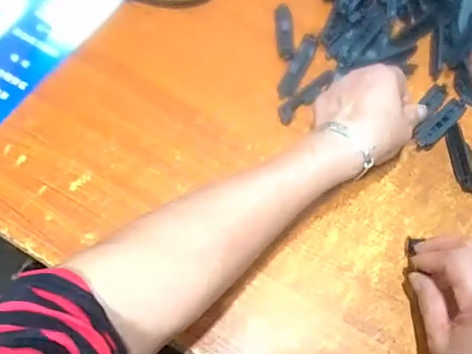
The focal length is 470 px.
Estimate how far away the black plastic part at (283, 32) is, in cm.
48.4
